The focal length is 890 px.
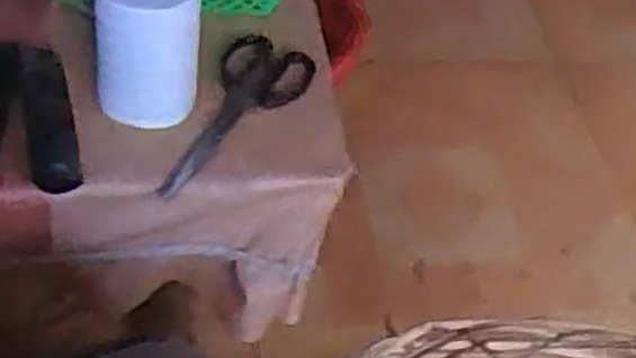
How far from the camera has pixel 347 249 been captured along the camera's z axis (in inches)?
51.61

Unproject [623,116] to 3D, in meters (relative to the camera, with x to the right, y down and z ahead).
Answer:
(0.485, -0.100, 1.429)

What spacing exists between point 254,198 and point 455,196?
2.161ft

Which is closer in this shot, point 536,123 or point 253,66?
point 253,66

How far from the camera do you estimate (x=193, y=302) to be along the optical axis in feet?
2.686

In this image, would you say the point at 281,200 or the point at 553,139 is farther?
the point at 553,139

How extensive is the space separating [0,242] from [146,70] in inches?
7.17

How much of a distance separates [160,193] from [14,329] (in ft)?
0.697

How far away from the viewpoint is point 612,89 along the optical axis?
1461 mm

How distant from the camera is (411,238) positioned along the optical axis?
4.289 ft

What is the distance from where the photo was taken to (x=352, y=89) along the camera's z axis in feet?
4.548

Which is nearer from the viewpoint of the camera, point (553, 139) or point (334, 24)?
point (334, 24)

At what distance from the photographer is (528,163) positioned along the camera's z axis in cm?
134.3

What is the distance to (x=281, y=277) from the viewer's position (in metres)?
0.774

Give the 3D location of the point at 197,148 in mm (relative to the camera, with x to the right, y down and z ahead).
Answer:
(-98, -25, 720)

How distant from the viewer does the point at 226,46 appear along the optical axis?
81.1 centimetres

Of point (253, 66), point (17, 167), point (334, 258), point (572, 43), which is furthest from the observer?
point (572, 43)

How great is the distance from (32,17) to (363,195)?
2.038 feet

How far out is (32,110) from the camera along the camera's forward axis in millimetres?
710

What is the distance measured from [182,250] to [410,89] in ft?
2.390

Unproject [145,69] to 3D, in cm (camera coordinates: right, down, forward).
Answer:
(-13.2, -8.4, 68.0)

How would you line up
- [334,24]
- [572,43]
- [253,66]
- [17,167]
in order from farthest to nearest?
[572,43] → [334,24] → [253,66] → [17,167]

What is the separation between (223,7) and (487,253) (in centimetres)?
65.0
